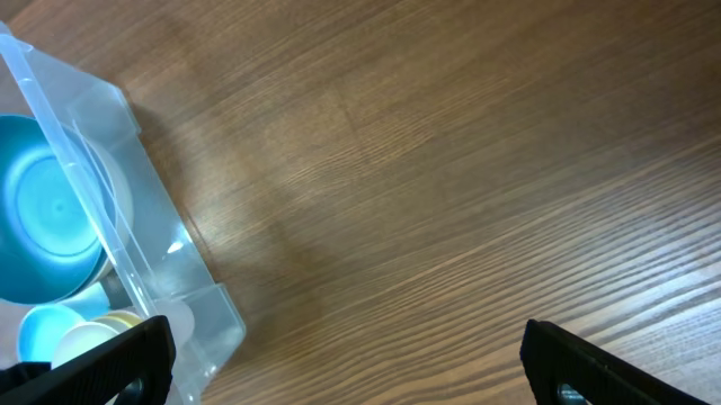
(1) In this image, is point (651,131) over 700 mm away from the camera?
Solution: No
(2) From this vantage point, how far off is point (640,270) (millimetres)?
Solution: 348
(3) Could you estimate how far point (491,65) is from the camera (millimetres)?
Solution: 363
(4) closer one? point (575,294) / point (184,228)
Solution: point (575,294)
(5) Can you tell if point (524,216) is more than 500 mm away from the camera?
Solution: No
